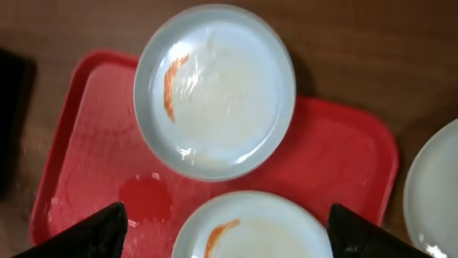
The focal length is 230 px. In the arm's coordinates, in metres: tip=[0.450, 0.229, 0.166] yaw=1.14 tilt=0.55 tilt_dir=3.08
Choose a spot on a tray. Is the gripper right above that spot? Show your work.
Tray: pixel (331, 165)
Spot straight below the gripper: (259, 170)
Gap right in the image ≈ 0.076 m
Gap up in the image ≈ 0.009 m
Image right, in the arm's axes = (cos(yaw), sin(yaw)) = (cos(1.14), sin(1.14)) = (0.418, 0.909)
Image up, in the arm's axes = (-sin(yaw), cos(yaw)) = (-0.909, 0.418)
Move = gap right × image right + gap up × image up = 0.076 × (0.418, 0.909) + 0.009 × (-0.909, 0.418) = (0.024, 0.073) m
Goal = tip + move = (0.450, 0.229) + (0.024, 0.073) = (0.474, 0.302) m
Distance to move = √(0.024² + 0.073²) = 0.077 m
Lined up (within 0.02 m)? 0.077 ≥ 0.02, so no
